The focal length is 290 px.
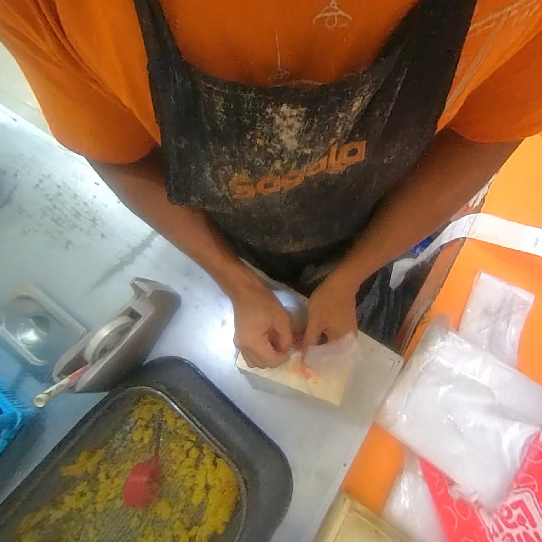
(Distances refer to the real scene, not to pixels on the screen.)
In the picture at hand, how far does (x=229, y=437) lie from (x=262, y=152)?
1.504 feet

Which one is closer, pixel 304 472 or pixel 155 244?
pixel 304 472

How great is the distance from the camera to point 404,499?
44.0 centimetres

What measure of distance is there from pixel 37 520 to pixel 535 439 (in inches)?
30.82

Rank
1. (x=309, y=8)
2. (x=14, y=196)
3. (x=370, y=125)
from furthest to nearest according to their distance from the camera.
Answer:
(x=14, y=196), (x=370, y=125), (x=309, y=8)

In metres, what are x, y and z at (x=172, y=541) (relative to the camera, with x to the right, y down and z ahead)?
(-0.150, 0.411, 0.434)

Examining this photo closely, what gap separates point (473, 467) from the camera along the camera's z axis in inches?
17.16

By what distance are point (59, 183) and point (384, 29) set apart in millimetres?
716

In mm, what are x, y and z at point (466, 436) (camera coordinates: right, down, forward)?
(310, 261, 451)

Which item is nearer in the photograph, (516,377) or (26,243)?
(516,377)

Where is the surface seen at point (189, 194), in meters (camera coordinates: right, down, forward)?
(-0.070, -0.066, 0.244)

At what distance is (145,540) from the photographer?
17.48 inches

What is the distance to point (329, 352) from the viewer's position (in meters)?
0.45

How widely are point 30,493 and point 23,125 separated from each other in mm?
762

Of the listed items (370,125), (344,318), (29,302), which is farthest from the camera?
(29,302)

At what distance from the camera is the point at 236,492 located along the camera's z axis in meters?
0.43

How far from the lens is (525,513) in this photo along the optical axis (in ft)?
1.43

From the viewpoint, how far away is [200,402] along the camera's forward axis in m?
0.49

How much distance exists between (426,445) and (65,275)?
2.383ft

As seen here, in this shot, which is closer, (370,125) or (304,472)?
(370,125)

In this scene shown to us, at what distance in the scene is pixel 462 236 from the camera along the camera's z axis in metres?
0.60

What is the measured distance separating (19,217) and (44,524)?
568 mm

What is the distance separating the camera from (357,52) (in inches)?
6.93
